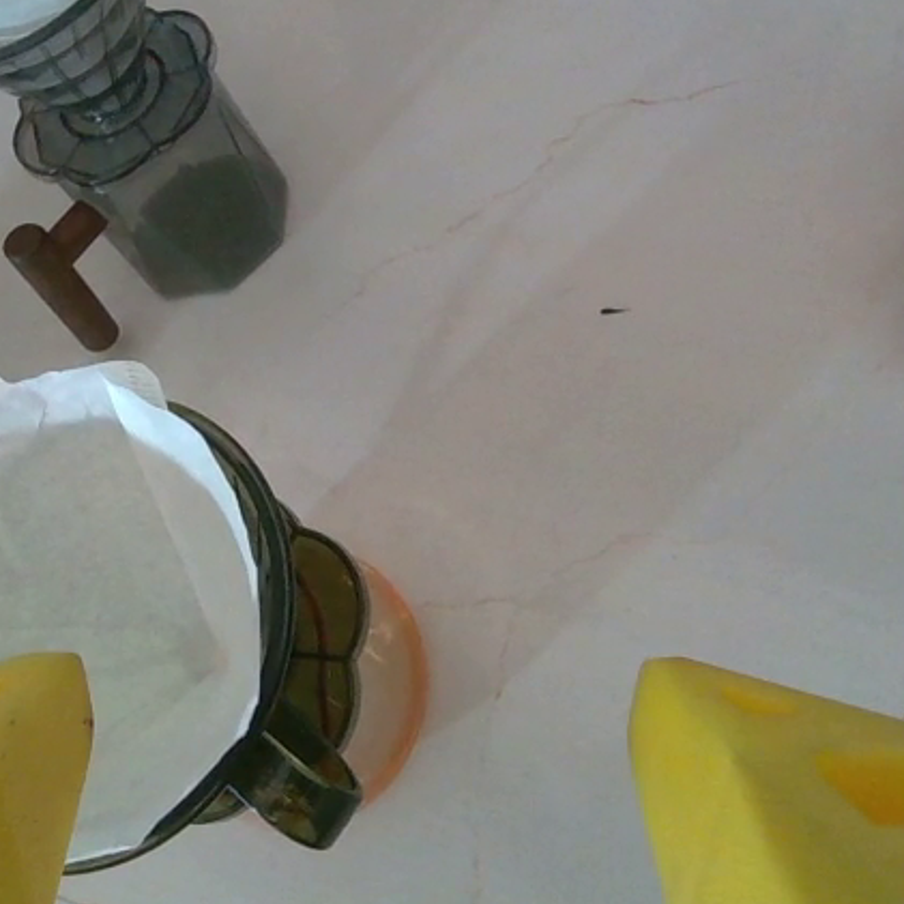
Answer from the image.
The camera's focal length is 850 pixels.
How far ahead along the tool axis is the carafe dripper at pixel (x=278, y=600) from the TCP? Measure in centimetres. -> 6.6 cm
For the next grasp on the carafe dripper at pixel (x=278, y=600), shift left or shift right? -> left
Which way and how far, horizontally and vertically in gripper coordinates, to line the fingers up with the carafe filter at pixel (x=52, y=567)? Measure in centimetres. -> left by 7.9 cm, down by 6.5 cm
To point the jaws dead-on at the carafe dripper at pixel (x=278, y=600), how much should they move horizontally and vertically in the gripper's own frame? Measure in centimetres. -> left by 1.6 cm, down by 4.3 cm
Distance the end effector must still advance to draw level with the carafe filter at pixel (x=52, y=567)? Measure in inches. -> 4.1 in
